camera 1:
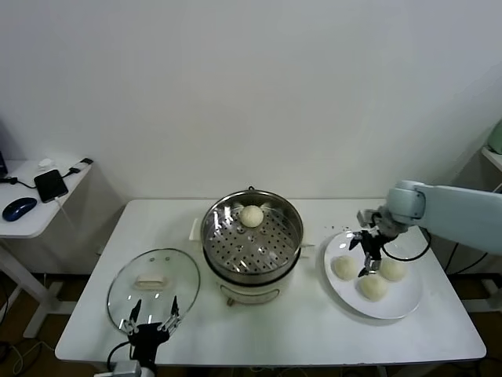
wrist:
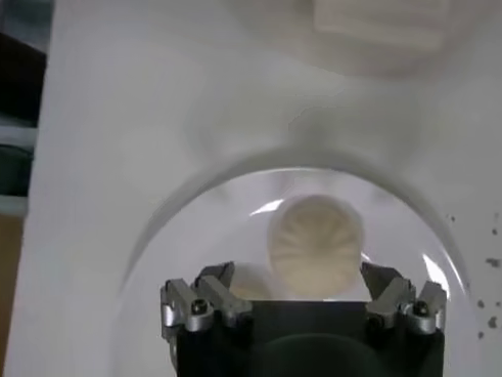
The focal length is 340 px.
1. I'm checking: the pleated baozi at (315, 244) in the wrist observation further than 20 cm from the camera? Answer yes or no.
yes
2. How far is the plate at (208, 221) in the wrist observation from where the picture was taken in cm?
It's 29.8 cm away.
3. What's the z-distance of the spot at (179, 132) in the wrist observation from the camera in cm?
32.6 cm or so.
